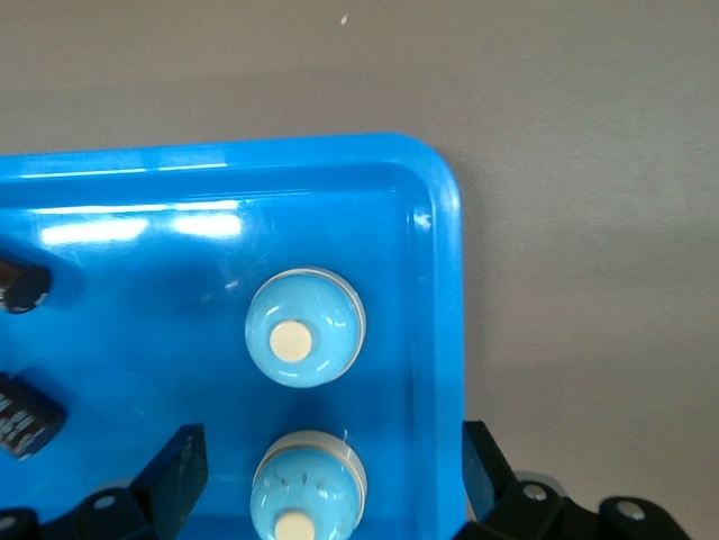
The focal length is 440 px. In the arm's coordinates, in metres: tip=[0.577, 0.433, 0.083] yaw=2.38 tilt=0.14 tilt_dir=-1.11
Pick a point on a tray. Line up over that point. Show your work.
Tray: at (158, 241)
Where the gripper would land: (360, 366)
Gap right in the picture ≈ -0.117 m
Gap up in the picture ≈ 0.072 m
Picture right, in the arm's axes = (cos(yaw), sin(yaw)) = (cos(2.38), sin(2.38)) = (-0.724, 0.690)
Picture up, in the arm's axes = (-sin(yaw), cos(yaw)) = (-0.690, -0.724)
Move = gap right × picture right + gap up × picture up = -0.117 × (-0.724, 0.690) + 0.072 × (-0.690, -0.724) = (0.035, -0.133) m
Goal = tip + move = (0.577, 0.433) + (0.035, -0.133) = (0.612, 0.300) m
Length of the move = √(0.035² + (-0.133)²) = 0.138 m
Lined up before the move (within 0.02 m)? 0.138 ≥ 0.02, so no
